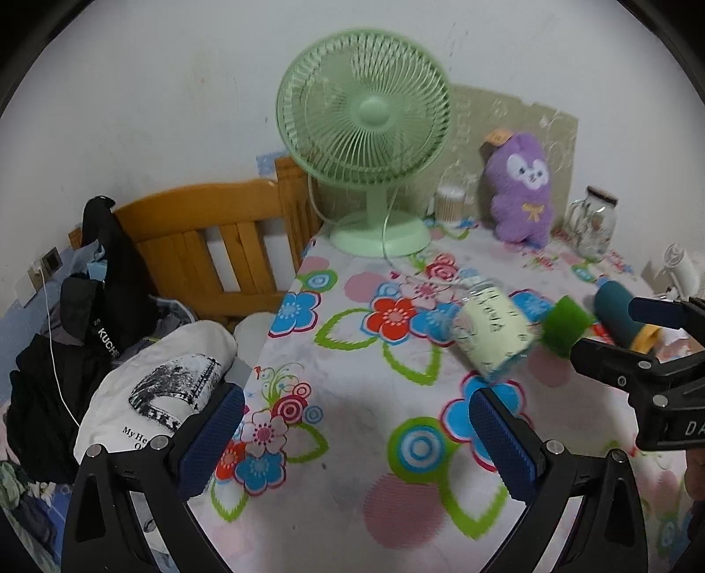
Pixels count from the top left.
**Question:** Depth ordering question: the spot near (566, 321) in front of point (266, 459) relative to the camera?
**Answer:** nope

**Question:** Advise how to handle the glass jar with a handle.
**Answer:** Grip it gently but securely and keep it upright, since glass can break if squeezed or dropped.

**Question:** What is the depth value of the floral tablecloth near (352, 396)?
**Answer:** The camera is 22 centimeters from the floral tablecloth near (352, 396).

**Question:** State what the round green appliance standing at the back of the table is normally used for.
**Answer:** It is normally used to blow air around and keep people cool.

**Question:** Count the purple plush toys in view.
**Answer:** There is one purple plush toy.

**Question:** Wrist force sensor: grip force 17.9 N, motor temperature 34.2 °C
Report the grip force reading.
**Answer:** 17.9 N

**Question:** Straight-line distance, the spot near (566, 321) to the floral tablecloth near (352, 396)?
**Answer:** I get 23 centimeters.

